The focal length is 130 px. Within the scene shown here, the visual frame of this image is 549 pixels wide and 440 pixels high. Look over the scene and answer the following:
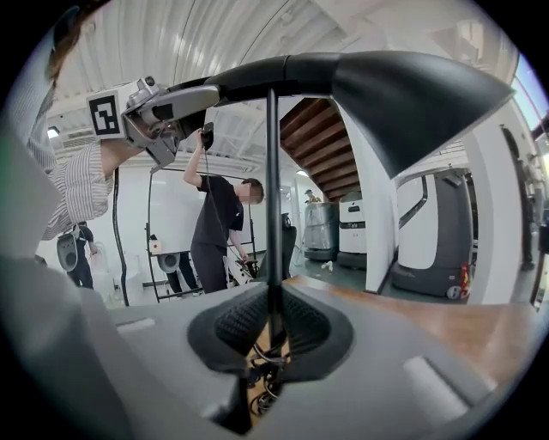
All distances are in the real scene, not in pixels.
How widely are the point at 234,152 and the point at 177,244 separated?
260.9 centimetres

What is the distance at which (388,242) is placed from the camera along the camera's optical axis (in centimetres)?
118.0

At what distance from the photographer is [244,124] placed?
200.6 centimetres

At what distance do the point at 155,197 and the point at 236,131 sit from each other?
6.330 feet

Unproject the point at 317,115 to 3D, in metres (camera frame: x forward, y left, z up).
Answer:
(1.623, -0.651, 1.601)

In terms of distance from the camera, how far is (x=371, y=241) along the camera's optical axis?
2.937 feet

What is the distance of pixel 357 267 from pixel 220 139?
3.345 meters

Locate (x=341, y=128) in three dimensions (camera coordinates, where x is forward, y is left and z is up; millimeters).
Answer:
(1583, -997, 1372)

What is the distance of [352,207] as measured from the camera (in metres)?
1.603

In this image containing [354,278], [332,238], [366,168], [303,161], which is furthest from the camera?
[303,161]

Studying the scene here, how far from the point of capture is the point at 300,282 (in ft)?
1.951

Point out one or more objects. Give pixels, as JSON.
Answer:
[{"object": "thin black stem", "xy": [271, 190]}, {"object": "wide shade", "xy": [403, 99]}]

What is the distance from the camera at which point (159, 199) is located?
1056 mm

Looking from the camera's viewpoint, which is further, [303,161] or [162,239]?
[303,161]

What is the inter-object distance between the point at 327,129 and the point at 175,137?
2.325 m

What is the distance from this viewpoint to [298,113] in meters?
1.653

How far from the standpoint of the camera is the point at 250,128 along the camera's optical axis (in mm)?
2136

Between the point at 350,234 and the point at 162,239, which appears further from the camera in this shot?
the point at 350,234
